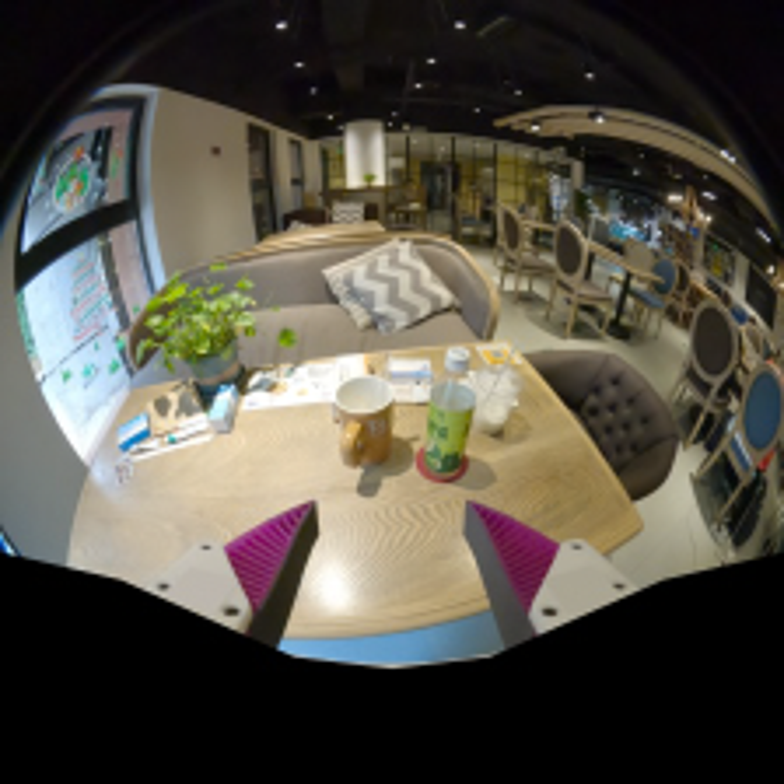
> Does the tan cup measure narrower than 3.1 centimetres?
No
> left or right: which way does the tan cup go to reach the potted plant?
Left
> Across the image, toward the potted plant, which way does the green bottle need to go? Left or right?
Left
